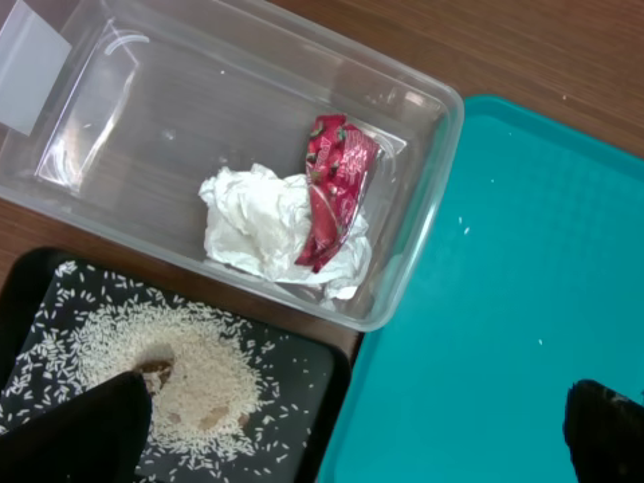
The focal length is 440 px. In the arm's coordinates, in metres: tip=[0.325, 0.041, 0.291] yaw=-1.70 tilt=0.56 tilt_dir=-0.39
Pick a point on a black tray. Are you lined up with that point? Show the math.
Black tray: pixel (31, 286)
Going straight down, the gripper lands at: (307, 313)
Gap right in the picture ≈ -0.222 m
Gap up in the picture ≈ 0.018 m
Picture right, in the arm's axes = (cos(yaw), sin(yaw)) = (cos(-1.70), sin(-1.70)) = (-0.129, -0.992)
Picture up, in the arm's axes = (-sin(yaw), cos(yaw)) = (0.992, -0.129)
Move = gap right · picture right + gap up · picture up = -0.222 · (-0.129, -0.992) + 0.018 · (0.992, -0.129) = (0.046, 0.218) m
New position = tip + move = (0.325, 0.041) + (0.046, 0.218) = (0.371, 0.259) m
Distance to move = √(0.046² + 0.218²) = 0.223 m
Lined up (within 0.02 m)? 0.223 ≥ 0.02, so no
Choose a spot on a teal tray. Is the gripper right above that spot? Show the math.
Teal tray: pixel (550, 299)
Going straight down, the gripper lands at: (307, 313)
Gap right in the picture ≈ 0.235 m
Gap up in the picture ≈ 0.007 m
Picture right, in the arm's axes = (cos(yaw), sin(yaw)) = (cos(-1.70), sin(-1.70)) = (-0.129, -0.992)
Picture up, in the arm's axes = (-sin(yaw), cos(yaw)) = (0.992, -0.129)
Move = gap right · picture right + gap up · picture up = 0.235 · (-0.129, -0.992) + 0.007 · (0.992, -0.129) = (-0.023, -0.234) m
New position = tip + move = (0.325, 0.041) + (-0.023, -0.234) = (0.302, -0.193) m
Distance to move = √((-0.023)² + (-0.234)²) = 0.235 m
Lined up (within 0.02 m)? 0.235 ≥ 0.02, so no
